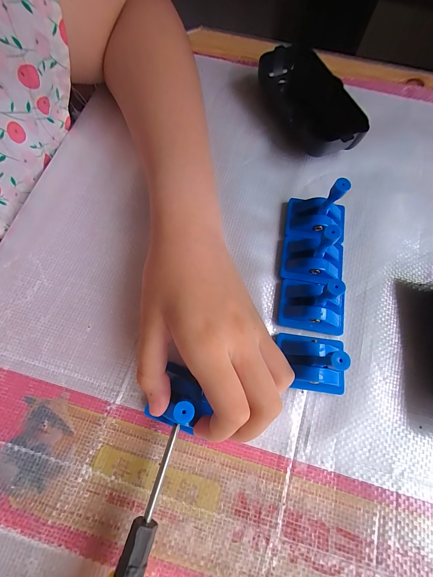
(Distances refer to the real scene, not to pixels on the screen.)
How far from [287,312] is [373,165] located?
0.157 meters

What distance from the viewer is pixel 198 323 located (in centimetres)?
12.4

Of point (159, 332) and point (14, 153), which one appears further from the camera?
point (14, 153)

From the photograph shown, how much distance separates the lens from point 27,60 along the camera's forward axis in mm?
170

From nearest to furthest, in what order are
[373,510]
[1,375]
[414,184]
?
1. [373,510]
2. [1,375]
3. [414,184]

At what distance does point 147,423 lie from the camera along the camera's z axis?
0.503 feet

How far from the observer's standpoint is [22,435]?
150 millimetres

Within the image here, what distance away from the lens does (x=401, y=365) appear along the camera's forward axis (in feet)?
0.534

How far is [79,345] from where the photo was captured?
0.547 ft

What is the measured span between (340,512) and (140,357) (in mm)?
143

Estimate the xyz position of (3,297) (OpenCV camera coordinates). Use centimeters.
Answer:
(-14.7, 0.6, 17.6)

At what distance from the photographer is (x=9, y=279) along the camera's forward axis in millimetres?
180

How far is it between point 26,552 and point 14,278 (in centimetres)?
16.0

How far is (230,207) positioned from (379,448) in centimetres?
19.3

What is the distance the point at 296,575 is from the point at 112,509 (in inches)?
4.14

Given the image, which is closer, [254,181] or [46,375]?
[46,375]

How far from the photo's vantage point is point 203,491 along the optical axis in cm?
14.0

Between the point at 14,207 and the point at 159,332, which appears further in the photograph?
the point at 14,207

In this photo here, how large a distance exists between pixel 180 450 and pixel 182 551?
0.048m

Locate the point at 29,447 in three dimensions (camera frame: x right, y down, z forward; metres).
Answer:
(-0.110, 0.094, 0.148)

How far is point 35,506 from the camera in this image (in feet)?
0.455

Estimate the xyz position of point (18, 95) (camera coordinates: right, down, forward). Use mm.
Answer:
(-137, -134, 181)

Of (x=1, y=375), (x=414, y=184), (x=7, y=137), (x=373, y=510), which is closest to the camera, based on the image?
(x=373, y=510)
